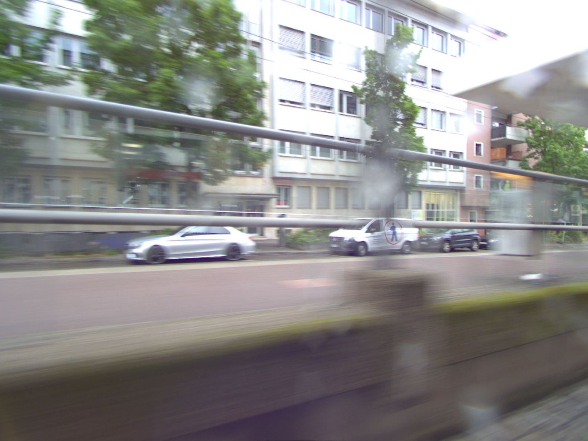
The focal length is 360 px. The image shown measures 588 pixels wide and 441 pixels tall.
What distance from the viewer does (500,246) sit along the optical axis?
3147 mm

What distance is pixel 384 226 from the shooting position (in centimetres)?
212

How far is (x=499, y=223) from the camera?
9.23 feet

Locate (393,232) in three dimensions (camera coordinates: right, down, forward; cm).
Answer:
(59, 7, 214)

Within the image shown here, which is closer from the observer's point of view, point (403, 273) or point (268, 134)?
point (268, 134)

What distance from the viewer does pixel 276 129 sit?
5.90 ft

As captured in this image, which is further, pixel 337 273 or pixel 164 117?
pixel 337 273

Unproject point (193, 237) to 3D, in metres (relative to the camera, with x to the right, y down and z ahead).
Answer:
(-3.62, 0.58, 13.27)

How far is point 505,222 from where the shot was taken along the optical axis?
2857 mm

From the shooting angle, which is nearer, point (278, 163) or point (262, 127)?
point (262, 127)

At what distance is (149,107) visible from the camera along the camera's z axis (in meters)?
1.42

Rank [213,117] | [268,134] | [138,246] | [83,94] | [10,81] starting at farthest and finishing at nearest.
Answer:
[138,246], [268,134], [213,117], [83,94], [10,81]

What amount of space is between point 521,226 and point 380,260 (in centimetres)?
166

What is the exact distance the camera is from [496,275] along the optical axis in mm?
3364

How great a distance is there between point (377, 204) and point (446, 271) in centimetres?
183

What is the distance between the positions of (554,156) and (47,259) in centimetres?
3324

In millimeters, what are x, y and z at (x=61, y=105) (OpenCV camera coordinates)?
(-808, -384, 1291)

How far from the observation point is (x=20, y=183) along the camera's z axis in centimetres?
131

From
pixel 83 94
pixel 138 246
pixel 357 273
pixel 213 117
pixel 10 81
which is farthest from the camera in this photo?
pixel 138 246

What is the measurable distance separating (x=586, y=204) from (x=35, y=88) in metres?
52.0

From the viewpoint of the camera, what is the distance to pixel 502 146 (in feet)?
113

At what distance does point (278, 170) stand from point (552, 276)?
1982 centimetres

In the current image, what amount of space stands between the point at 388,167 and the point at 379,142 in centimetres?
15
